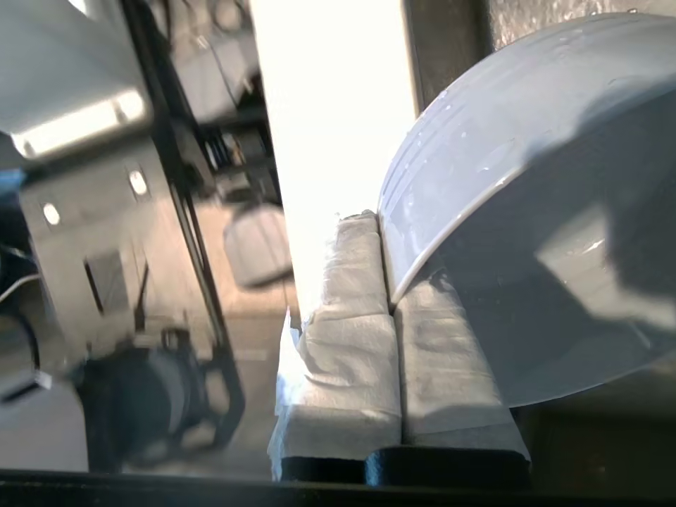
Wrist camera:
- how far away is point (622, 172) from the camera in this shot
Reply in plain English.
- Point (622, 172) sits about 15.0 centimetres away.
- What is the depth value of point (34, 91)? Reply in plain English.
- About 35.1 centimetres from the camera.
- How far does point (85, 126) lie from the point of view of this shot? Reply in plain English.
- Roughly 39.5 centimetres from the viewpoint.
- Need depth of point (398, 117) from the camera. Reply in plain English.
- It's roughly 26.5 centimetres from the lens.
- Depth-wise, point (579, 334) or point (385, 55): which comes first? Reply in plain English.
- Looks like point (579, 334).
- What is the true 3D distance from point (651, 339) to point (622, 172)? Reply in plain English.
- It's about 6.0 centimetres.
